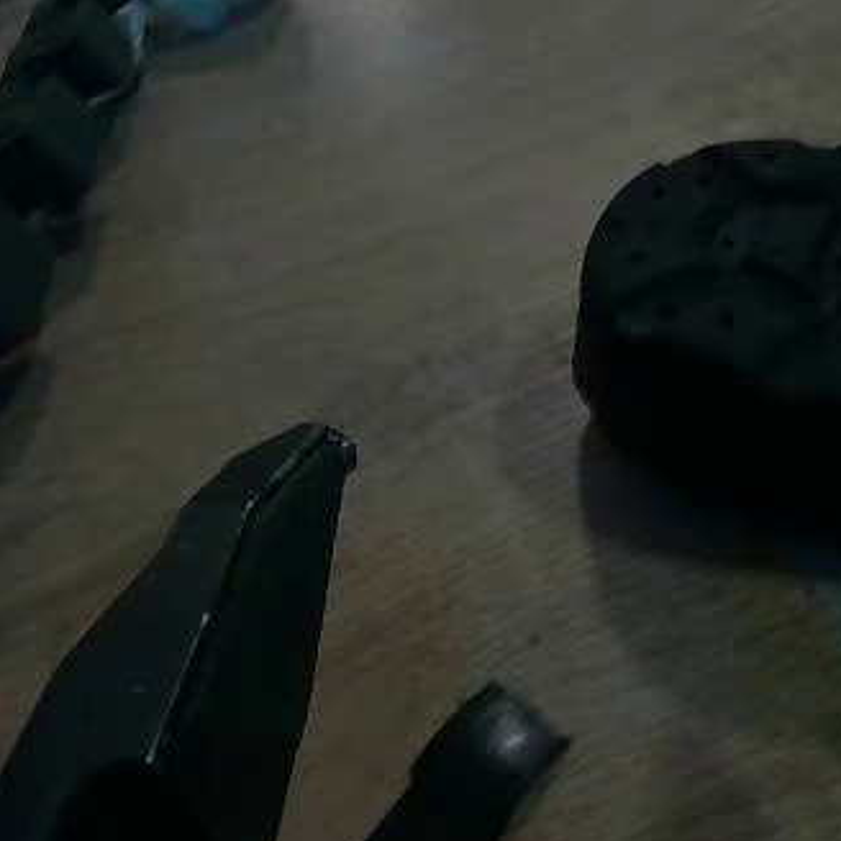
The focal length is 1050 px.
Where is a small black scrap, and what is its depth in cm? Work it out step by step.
Location: (460, 803)
Endpoints: (411, 773), (504, 836)
Size in pixels = sqrt((504 - 411)^2 + (836 - 773)^2) = 112 px
Physical size ≈ 1.8 cm
Distance from the camera = focal length * physical size / size in pixels = 1050 * 1.8 / 112 = 16.9 cm
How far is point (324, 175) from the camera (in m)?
0.30
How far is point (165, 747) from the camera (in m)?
0.06
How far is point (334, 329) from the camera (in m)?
0.25
